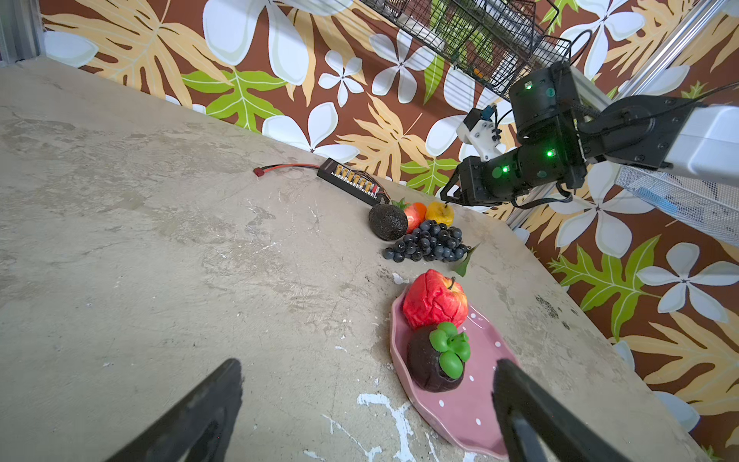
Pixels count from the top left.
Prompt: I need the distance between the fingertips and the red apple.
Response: 21.6 centimeters

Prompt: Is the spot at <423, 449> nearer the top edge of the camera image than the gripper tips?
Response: no

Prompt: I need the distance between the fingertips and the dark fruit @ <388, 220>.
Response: 34.1 centimeters

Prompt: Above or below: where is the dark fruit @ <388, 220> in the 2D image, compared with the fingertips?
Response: above

